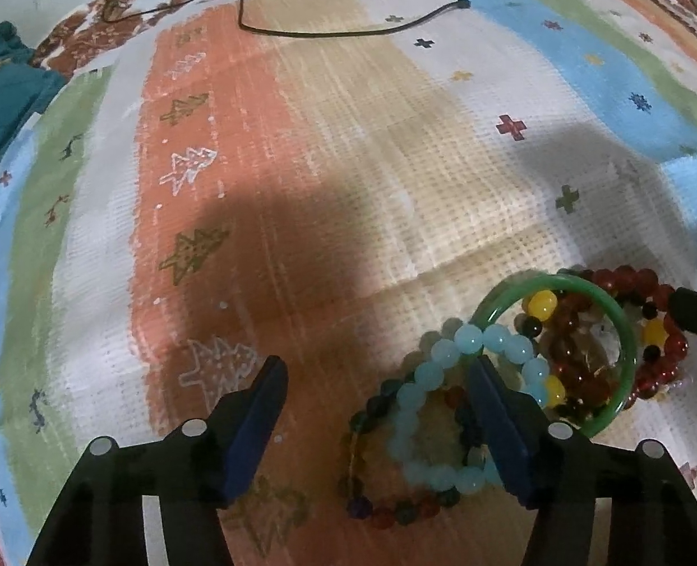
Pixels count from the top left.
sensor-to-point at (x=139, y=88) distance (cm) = 24.1
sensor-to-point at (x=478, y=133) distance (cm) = 17.1
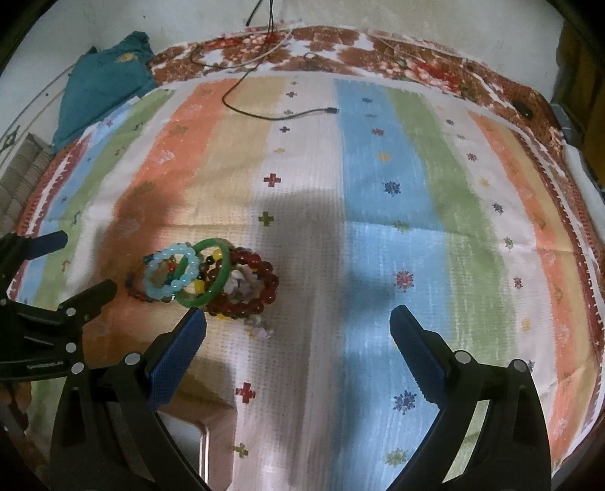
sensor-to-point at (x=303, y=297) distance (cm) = 20.3
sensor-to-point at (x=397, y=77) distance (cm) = 44.0
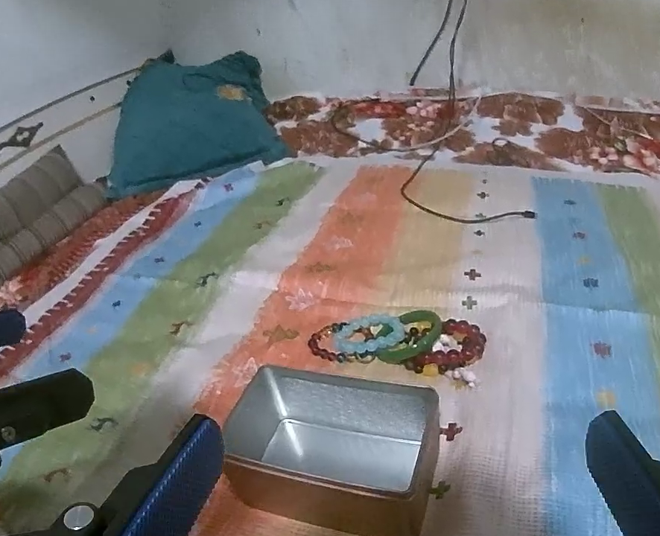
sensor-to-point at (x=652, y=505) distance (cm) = 6.3
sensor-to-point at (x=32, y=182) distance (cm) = 83.3
